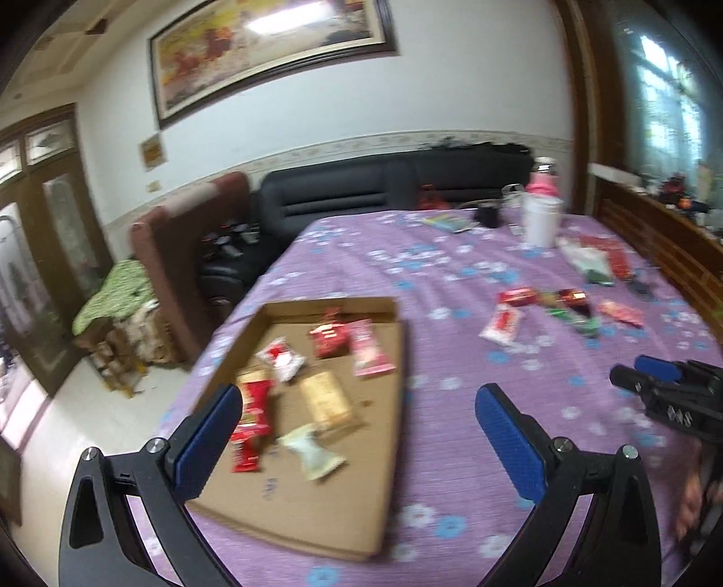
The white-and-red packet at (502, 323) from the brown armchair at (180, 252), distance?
approx. 54 in
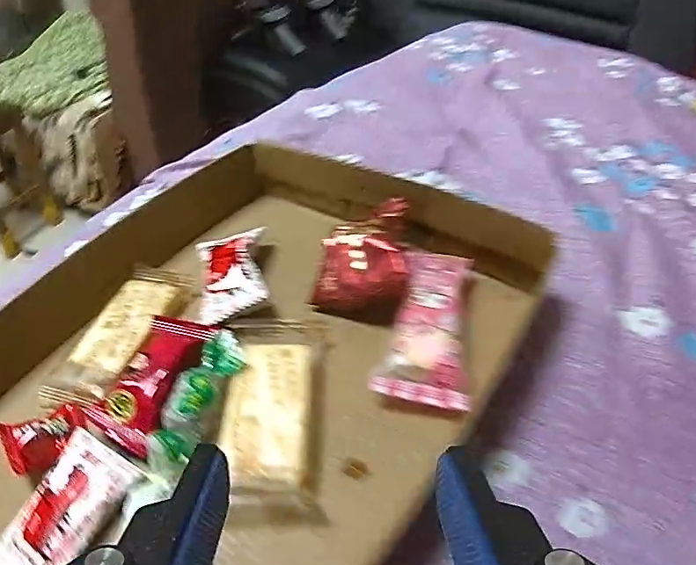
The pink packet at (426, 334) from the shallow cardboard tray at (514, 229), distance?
approx. 3 in
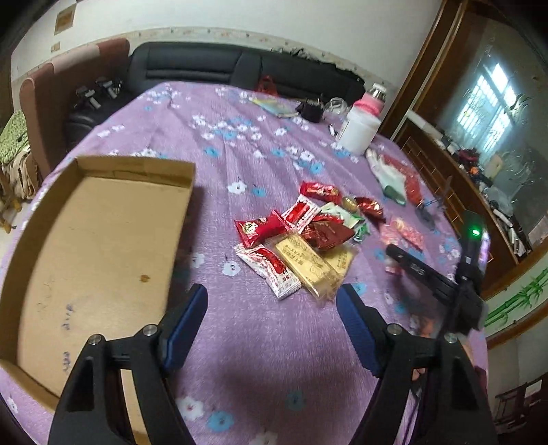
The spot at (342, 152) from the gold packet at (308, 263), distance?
approx. 13 in
